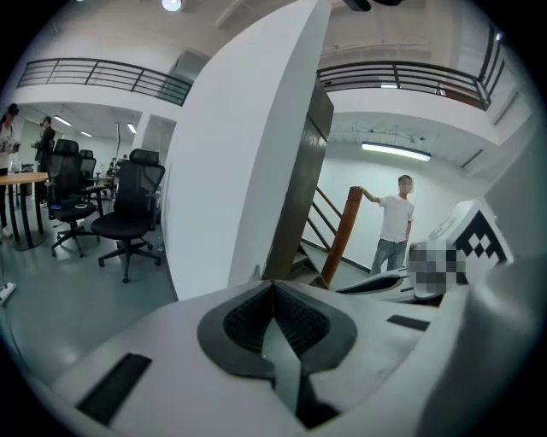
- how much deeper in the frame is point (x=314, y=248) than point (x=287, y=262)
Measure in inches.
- ~101.2 in.
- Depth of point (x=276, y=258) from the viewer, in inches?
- ~12.9 in.
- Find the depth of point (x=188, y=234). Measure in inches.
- ~17.5 in.
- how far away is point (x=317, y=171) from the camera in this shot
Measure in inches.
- ~13.7 in.
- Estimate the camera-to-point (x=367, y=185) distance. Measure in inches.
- ~88.1 in.
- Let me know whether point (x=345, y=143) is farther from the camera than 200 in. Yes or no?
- No.
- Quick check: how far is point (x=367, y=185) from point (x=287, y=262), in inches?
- ~109.7 in.
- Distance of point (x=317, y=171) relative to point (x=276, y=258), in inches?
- ~10.5 in.
